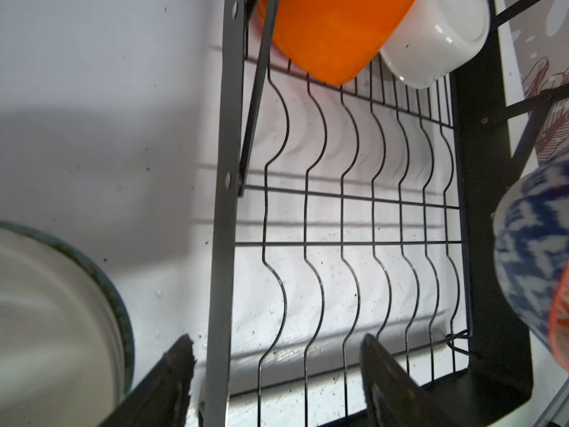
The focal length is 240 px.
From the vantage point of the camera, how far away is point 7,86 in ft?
0.42

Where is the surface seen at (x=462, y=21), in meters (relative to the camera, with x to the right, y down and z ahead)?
(0.155, -0.157, 0.212)

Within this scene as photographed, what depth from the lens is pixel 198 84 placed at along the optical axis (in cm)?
17.8

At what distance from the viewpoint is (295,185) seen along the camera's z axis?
0.20 m

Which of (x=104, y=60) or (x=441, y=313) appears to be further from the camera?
(x=441, y=313)

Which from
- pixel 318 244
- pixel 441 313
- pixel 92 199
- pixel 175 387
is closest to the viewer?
pixel 175 387

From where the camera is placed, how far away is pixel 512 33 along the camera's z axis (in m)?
0.50

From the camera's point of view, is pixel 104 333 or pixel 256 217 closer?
pixel 104 333

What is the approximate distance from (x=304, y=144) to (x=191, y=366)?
164 mm

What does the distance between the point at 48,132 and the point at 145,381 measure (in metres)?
0.15

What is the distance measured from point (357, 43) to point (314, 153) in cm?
7.9

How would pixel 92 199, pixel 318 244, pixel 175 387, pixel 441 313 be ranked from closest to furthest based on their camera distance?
pixel 175 387
pixel 92 199
pixel 318 244
pixel 441 313

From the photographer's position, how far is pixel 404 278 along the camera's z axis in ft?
0.80

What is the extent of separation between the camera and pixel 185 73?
174mm

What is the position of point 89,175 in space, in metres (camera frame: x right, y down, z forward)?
(-0.122, -0.022, 0.144)

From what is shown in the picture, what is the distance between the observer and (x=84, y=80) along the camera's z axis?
146 millimetres

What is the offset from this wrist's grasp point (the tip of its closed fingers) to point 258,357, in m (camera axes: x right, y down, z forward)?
(-0.016, 0.052, 0.087)

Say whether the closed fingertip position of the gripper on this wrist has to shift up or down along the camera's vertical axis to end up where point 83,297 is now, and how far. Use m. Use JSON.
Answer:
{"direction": "up", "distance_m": 0.022}

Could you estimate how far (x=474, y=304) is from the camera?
26.0 centimetres

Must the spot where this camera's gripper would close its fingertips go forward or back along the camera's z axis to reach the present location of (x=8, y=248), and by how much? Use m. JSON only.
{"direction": "back", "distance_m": 0.024}

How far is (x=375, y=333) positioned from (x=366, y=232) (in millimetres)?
87

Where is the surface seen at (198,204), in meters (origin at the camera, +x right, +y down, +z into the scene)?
(-0.062, -0.007, 0.172)

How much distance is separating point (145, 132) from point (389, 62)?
0.741 feet

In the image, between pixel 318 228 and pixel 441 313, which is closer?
pixel 318 228

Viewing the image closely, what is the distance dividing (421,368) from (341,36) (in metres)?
0.29

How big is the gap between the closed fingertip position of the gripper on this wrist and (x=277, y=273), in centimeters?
9.3

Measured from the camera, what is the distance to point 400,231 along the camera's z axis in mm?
243
